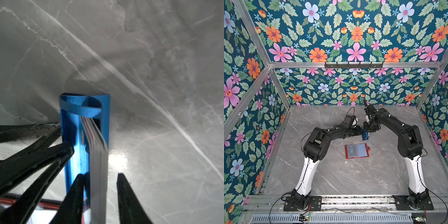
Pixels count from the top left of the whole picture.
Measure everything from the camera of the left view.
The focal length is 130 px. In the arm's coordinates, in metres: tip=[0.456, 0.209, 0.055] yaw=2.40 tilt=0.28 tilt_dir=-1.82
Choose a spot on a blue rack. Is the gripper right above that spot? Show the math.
Blue rack: pixel (67, 136)
Going straight down, the gripper lands at: (96, 181)
Offset right in the image ≈ -0.031 m
Offset up in the image ≈ 0.022 m
Image right, in the arm's axes = (cos(yaw), sin(yaw)) = (cos(2.40), sin(2.40)) = (-0.737, 0.675)
Image up, in the arm's axes = (-sin(yaw), cos(yaw)) = (-0.675, -0.737)
Move = offset right × image right + offset up × image up = -0.031 × (-0.737, 0.675) + 0.022 × (-0.675, -0.737) = (0.008, -0.037) m
Goal = tip + move = (0.456, 0.209) + (0.008, -0.037) = (0.464, 0.172) m
Distance to move = √(0.008² + (-0.037)²) = 0.038 m
Lined up (within 0.02 m)? 0.038 ≥ 0.02, so no
